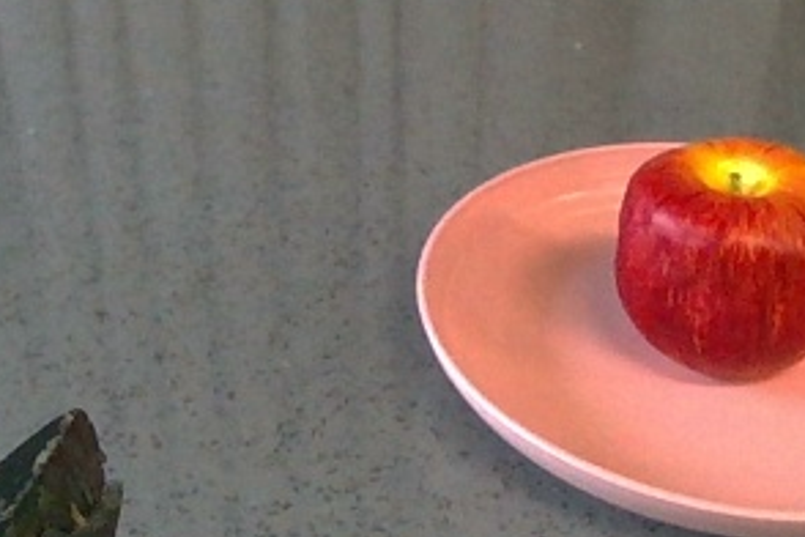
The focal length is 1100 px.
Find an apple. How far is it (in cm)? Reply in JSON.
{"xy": [732, 256], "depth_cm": 30.2}
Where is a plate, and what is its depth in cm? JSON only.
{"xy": [527, 346], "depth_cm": 35.2}
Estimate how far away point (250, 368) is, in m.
0.349
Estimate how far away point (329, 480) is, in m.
0.307
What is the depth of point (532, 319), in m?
0.365
